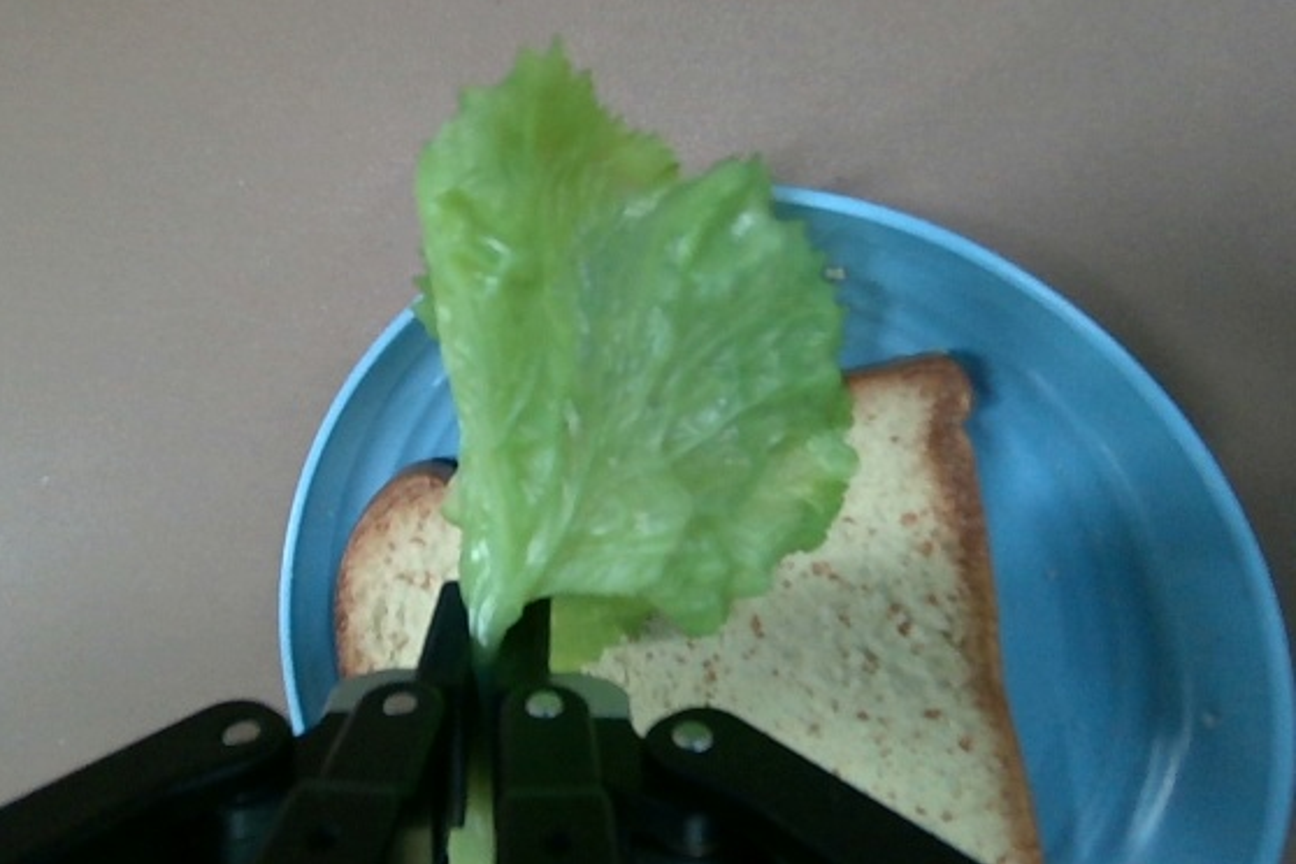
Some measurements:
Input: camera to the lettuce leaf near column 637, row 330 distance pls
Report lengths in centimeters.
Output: 14.0 centimeters
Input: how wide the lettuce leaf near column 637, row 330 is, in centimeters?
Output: 6.6 centimeters
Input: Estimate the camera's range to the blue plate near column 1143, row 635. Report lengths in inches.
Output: 6.7 inches
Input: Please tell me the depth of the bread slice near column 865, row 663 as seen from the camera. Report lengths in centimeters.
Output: 16.8 centimeters
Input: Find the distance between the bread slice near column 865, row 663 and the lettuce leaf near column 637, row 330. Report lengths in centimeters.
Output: 8.2 centimeters
